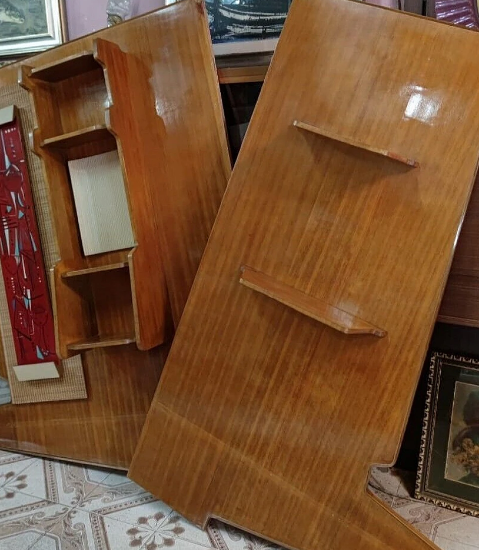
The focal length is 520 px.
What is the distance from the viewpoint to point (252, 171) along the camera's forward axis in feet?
4.47

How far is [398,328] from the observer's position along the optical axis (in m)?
1.25

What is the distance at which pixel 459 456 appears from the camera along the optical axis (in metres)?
1.59

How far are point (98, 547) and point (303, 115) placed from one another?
126 centimetres

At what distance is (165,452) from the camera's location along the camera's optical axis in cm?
152

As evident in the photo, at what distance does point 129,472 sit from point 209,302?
1.93 feet

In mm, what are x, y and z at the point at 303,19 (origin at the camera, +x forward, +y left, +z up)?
(1276, -157, 625)

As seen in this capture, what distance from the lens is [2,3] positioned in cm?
207

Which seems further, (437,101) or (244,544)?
(244,544)

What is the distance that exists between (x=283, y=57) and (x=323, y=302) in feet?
2.04

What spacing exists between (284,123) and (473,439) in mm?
1074

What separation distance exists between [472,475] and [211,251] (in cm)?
101

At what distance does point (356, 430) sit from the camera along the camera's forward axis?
1301 millimetres

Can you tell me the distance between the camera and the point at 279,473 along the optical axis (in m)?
1.39

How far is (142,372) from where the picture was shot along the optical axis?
1669 millimetres

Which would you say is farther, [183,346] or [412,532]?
[183,346]

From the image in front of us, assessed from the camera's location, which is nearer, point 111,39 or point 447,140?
point 447,140

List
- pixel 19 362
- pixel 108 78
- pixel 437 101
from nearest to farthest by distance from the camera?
pixel 437 101 < pixel 108 78 < pixel 19 362

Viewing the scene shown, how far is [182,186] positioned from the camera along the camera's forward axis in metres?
1.50

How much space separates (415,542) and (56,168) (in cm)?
139

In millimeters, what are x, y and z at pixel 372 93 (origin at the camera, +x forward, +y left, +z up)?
(1213, -306, 420)

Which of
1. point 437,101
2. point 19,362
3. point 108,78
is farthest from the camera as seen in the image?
point 19,362

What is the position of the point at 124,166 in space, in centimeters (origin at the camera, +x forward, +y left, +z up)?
(140, 31, 29)
